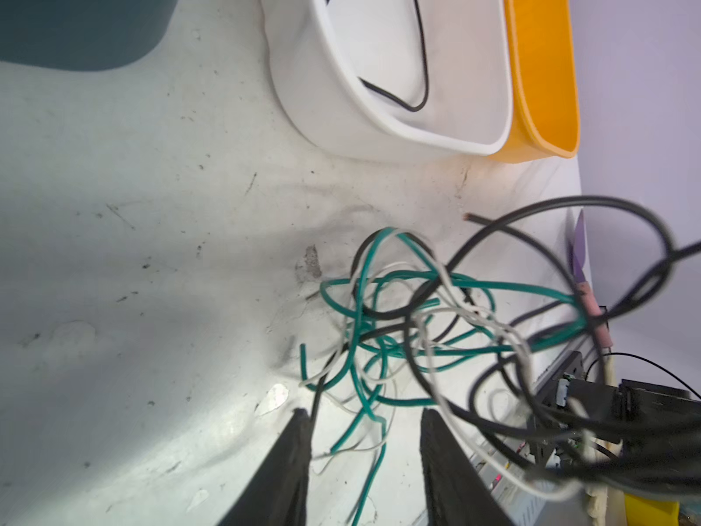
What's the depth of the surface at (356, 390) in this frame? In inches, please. Approximately 7.1 in.
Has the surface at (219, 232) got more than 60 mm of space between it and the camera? Yes.
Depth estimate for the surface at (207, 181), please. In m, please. Approximately 0.142 m.
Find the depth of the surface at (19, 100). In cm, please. Approximately 10.8 cm.
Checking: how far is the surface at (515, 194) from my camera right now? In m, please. Approximately 0.347 m.
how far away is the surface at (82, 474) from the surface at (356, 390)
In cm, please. Approximately 12.1 cm.
